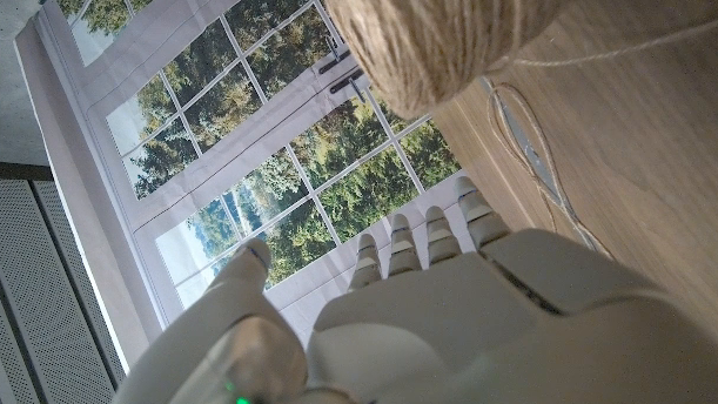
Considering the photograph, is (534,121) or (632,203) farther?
(534,121)

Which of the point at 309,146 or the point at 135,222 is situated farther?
the point at 135,222

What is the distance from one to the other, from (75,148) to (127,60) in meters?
0.265

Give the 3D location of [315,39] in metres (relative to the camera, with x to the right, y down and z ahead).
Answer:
(-0.094, -0.321, 0.565)

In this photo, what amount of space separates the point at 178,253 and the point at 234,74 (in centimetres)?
40.9

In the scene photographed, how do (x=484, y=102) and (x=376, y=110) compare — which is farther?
(x=376, y=110)

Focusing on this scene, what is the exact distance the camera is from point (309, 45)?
0.566 metres

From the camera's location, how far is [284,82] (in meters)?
0.572

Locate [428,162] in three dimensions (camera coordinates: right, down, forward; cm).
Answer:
(13.8, -7.2, 52.8)

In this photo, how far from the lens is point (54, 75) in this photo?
0.714 meters

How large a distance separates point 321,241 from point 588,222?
433mm

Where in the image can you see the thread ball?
(441,36)

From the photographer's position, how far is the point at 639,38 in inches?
4.66

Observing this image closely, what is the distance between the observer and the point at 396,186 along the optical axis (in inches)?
21.12

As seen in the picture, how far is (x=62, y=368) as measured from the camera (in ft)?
3.143

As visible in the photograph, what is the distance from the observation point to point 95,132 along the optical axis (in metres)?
0.676

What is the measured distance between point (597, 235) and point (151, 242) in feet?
2.688

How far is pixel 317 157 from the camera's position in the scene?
1.833 feet
